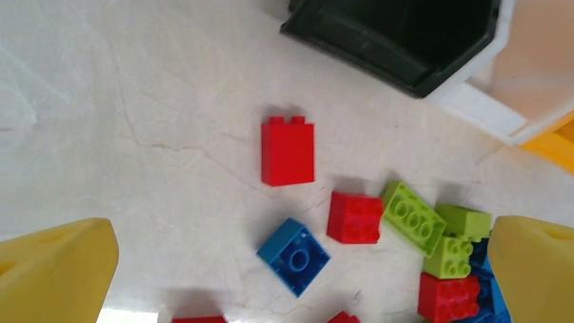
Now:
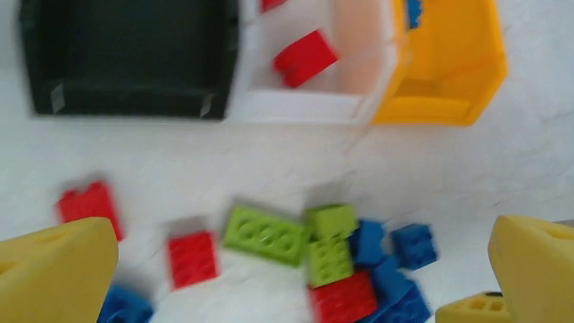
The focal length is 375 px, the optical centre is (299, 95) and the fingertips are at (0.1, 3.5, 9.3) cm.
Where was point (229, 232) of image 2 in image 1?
[388, 204]
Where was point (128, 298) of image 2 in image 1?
[312, 238]
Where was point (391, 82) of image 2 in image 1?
[564, 118]
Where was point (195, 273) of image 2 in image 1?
[363, 234]
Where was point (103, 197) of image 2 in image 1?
[307, 134]
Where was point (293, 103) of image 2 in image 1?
[478, 104]
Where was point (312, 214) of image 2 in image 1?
[454, 212]
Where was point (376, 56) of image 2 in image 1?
[560, 88]
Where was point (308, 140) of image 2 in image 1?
[455, 140]
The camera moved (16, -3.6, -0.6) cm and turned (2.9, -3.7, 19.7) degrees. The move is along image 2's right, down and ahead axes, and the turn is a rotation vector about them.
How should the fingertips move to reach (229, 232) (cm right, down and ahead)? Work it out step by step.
In image 1: (388, 204)
Lens distortion: small
Without the rotation = (388, 204) rotated by (-2.9, 3.7, -19.7) degrees = (451, 185)
Parallax in x = 451 - 229 = 222 px
Pixels from centre = 451 - 299 = 152 px
Depth = (focal length · move right - pixels from centre · move ahead) / parallax = (375 · 16 - 152 · (-0.6)) / 222 = (6000 - (-91.2)) / 222 = 6091.2 / 222 = 27.4 cm
Right of the camera = (x - centre x) · depth / focal length = (229 - 299) · 27.4 / 375 = -5.1 cm
Down from the camera = (y - centre y) · depth / focal length = (232 - 95) · 27.4 / 375 = 10.0 cm
Offset = (right, down, depth) - fingertips = (-5.1, 10.0, 27.4) - (0.1, 3.5, 9.3) = (-5.2, 6.5, 18.1) cm
Between the fingers? no
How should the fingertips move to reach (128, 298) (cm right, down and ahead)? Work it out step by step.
In image 1: (312, 238)
Lens distortion: small
Without the rotation = (312, 238) rotated by (-2.9, 3.7, -19.7) degrees = (389, 244)
Parallax in x = 389 - 128 = 261 px
Pixels from centre = 389 - 299 = 90 px
Depth = (focal length · move right - pixels from centre · move ahead) / parallax = (375 · 16 - 90 · (-0.6)) / 261 = (6000 - (-54)) / 261 = 6054 / 261 = 23.2 cm
Right of the camera ≈ -10.7 cm
Down from the camera ≈ 12.7 cm
Offset = (right, down, depth) - fingertips = (-10.7, 12.7, 23.2) - (0.1, 3.5, 9.3) = (-10.8, 9.2, 13.9) cm
Between the fingers? no
